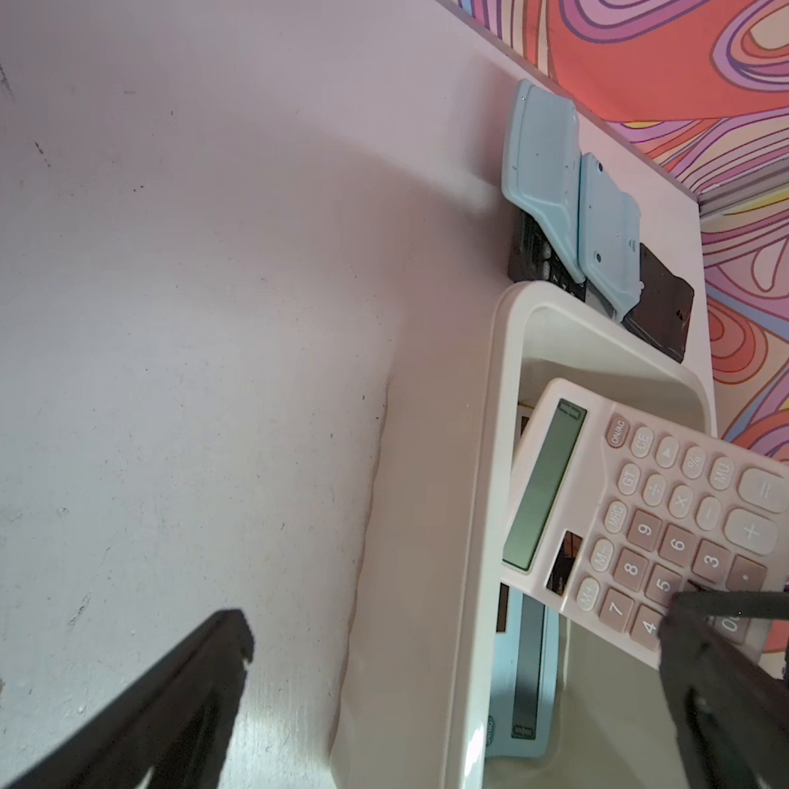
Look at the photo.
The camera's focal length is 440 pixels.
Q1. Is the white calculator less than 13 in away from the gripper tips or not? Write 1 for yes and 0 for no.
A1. 1

